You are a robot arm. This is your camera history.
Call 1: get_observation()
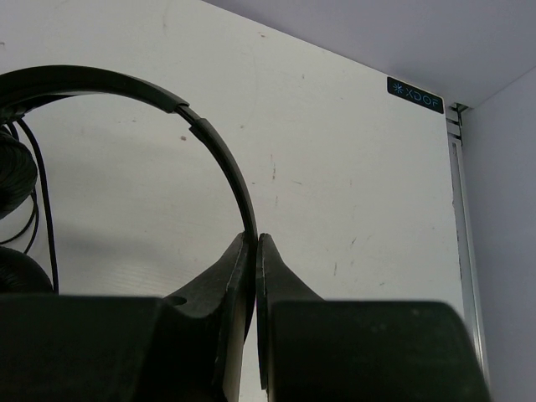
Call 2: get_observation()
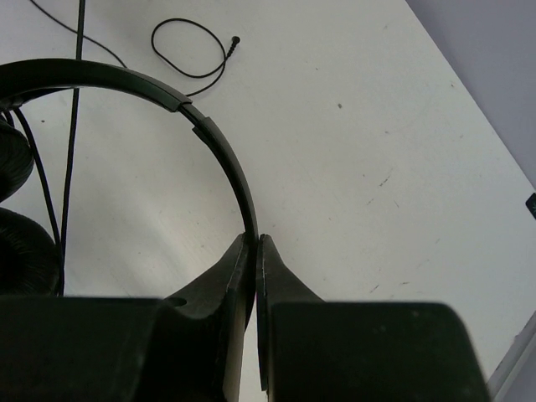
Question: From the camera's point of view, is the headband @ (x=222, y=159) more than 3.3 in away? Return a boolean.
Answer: true

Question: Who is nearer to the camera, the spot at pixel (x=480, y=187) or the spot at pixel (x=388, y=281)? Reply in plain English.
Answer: The spot at pixel (x=388, y=281), by the look of it.

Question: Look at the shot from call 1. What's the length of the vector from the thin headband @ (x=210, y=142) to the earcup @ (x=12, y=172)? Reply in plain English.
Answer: Somewhere around 3.6 in.

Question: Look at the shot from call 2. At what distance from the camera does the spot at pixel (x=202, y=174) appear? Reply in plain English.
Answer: Around 13.7 in.

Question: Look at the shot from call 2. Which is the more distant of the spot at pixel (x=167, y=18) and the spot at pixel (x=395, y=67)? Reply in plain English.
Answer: the spot at pixel (x=395, y=67)

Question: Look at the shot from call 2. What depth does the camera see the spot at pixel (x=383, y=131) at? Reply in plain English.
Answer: It's roughly 17.0 in from the lens.

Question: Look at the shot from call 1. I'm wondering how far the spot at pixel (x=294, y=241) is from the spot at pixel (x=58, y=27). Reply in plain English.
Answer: Just about 14.2 in.

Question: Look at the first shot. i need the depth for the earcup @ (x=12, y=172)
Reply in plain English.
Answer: It's 5.4 in away.

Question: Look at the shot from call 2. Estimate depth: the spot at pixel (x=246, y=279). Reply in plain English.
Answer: Estimated at 3.8 in.

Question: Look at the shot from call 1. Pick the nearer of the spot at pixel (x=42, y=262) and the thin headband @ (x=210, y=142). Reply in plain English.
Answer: The thin headband @ (x=210, y=142) is closer to the camera.

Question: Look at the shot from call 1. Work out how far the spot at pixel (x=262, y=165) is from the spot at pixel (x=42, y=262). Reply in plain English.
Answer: Close to 9.5 in.

